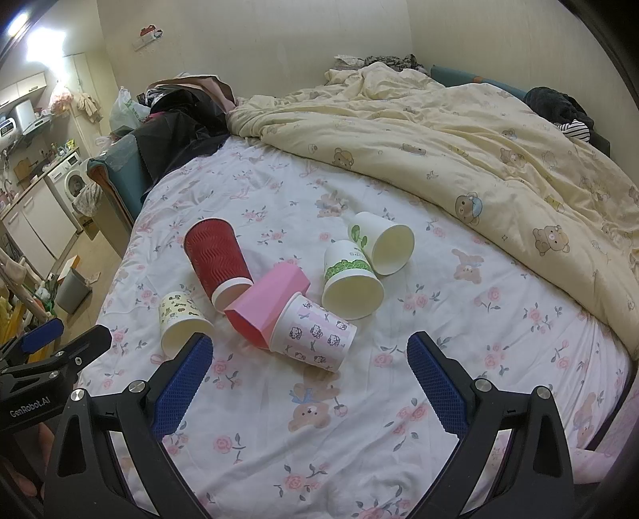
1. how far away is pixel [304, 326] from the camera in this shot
22.4cm.
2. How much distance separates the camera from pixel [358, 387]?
22.5cm.
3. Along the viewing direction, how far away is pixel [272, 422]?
21.1cm.
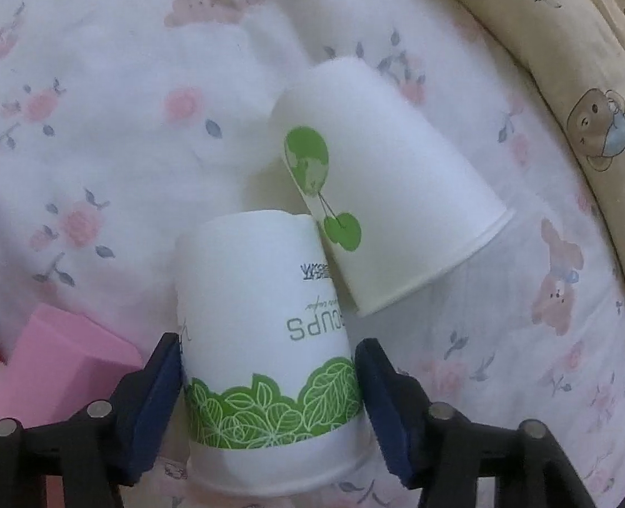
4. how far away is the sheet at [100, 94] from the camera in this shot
13.2cm.
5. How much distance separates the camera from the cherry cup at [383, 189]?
9.6cm.
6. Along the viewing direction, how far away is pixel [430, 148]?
10.0cm.
